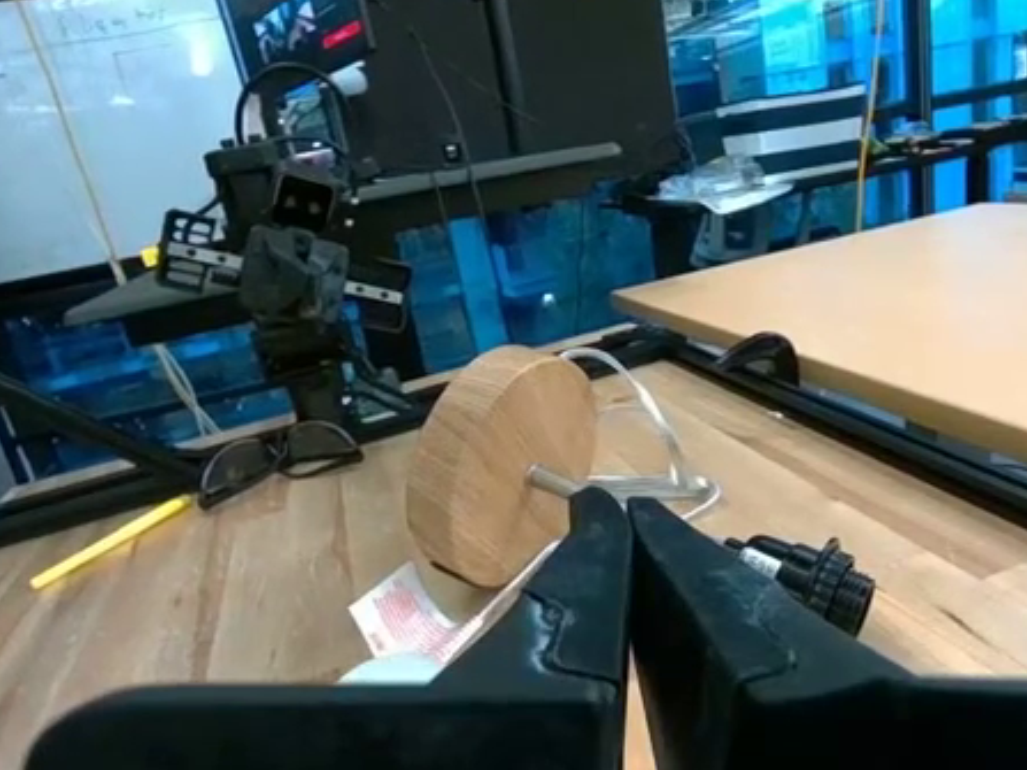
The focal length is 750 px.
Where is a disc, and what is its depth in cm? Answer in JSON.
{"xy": [511, 421], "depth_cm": 41.5}
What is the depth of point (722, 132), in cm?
256.3
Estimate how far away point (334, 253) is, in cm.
65.4
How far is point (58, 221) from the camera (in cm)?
230.3
